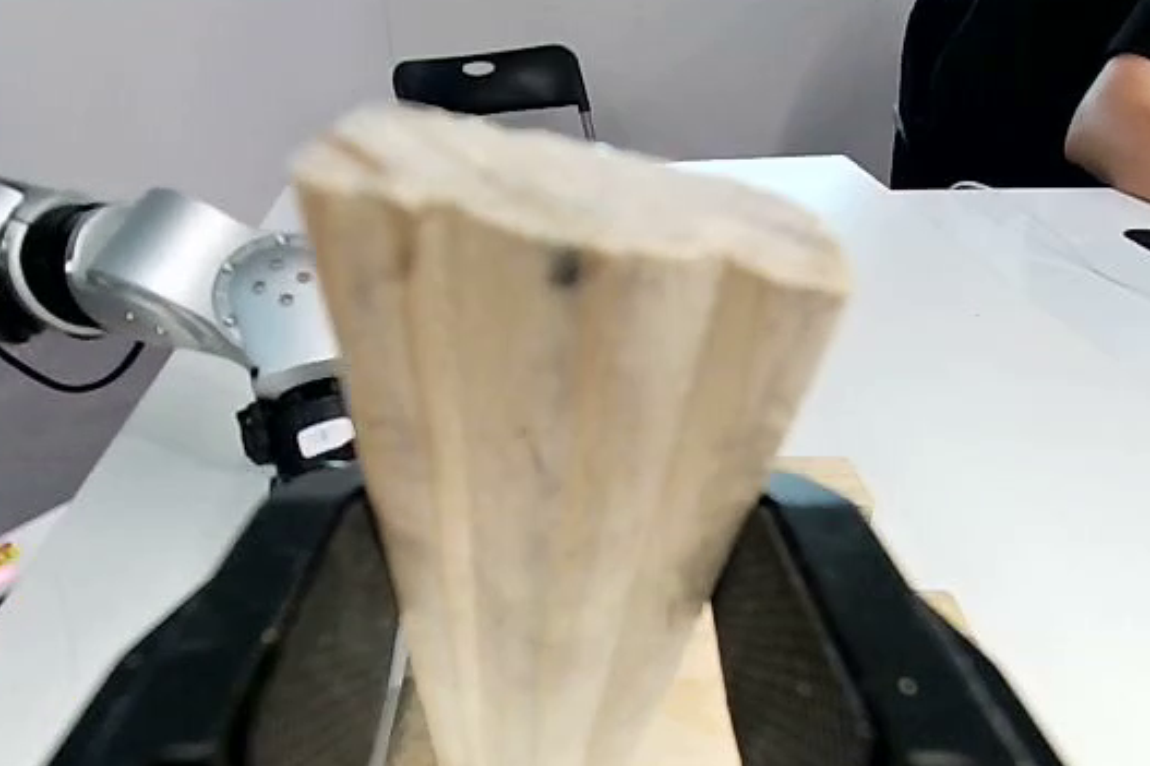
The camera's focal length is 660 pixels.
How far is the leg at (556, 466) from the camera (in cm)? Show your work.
True size ≈ 4.6 cm
Opposite edges: (377, 511), (796, 408)
Apparent size = √((796 − 377)² + (511 − 408)²) = 431 px
Depth = focal length × true size / apparent size = 660 × 4.6 / 431 = 7.0 cm
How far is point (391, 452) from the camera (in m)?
0.069
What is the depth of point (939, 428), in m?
0.416
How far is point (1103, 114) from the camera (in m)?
0.783
